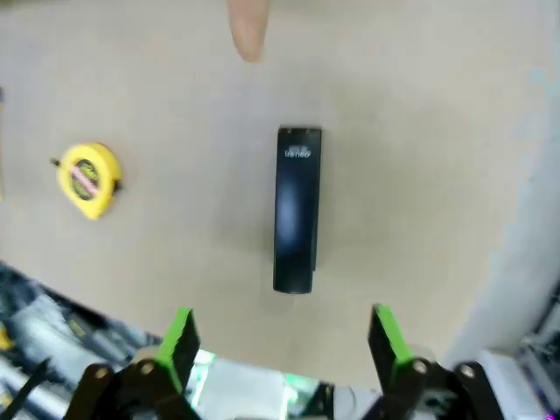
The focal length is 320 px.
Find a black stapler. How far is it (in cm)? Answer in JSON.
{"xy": [297, 209], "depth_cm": 20.8}
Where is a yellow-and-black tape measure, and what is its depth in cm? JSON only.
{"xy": [88, 179], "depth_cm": 24.4}
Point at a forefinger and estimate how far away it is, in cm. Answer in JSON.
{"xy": [247, 30], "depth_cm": 21.1}
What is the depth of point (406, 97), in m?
0.217
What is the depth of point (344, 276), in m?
0.270
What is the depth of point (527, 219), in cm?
112.0
